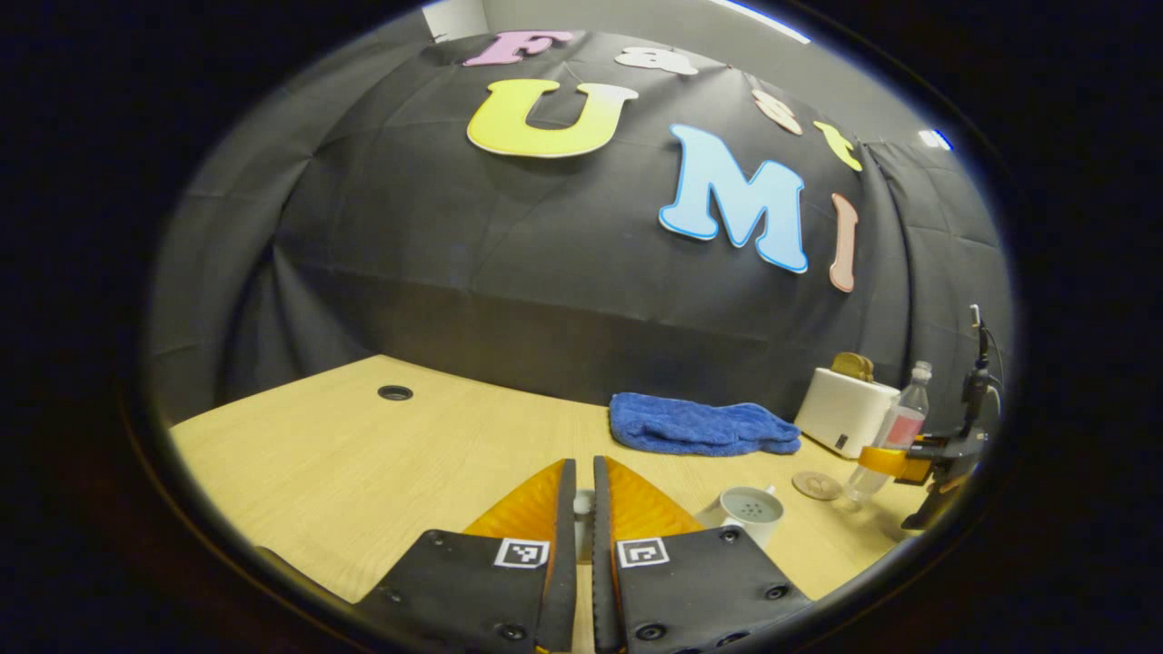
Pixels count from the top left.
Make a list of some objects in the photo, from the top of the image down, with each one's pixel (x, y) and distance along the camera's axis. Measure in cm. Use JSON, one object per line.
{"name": "blue letter M", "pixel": [708, 165], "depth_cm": 50.0}
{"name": "blue towel", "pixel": [638, 421], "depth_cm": 41.4}

